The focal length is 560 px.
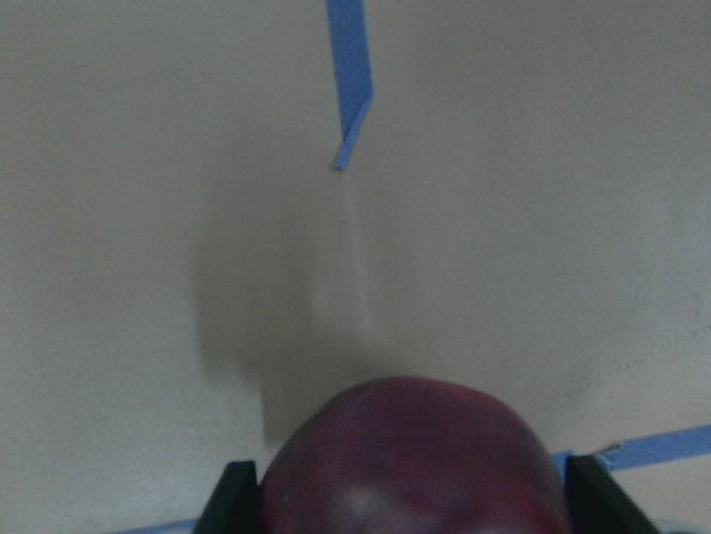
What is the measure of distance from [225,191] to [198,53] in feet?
0.120

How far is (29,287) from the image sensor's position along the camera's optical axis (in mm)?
154

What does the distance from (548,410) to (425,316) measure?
1.92 inches

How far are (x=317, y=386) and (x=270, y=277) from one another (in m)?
0.035

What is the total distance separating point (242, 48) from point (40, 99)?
0.179 feet

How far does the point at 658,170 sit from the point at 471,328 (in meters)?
0.072

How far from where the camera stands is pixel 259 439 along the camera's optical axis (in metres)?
0.164

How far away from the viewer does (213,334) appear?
0.159 meters

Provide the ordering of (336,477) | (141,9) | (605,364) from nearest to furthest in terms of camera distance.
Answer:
(336,477)
(141,9)
(605,364)

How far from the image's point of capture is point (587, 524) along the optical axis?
0.129 metres

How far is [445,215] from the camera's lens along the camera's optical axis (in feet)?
0.525

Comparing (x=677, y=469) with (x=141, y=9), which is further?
(x=677, y=469)

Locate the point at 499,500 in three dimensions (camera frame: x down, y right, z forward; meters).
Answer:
(0.050, 0.031, 0.118)

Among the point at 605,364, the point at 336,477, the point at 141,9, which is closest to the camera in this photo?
the point at 336,477

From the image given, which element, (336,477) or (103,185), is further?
(103,185)

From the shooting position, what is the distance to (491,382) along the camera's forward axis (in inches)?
6.58

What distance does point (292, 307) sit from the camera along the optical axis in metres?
0.160

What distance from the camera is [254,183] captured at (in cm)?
15.5

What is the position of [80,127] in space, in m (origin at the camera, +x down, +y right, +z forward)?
(-0.037, -0.073, 0.150)

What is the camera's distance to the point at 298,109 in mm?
154

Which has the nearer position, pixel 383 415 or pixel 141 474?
pixel 383 415

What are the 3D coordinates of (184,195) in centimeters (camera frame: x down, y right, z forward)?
(-1.9, -4.6, 15.4)

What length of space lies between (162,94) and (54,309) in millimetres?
66
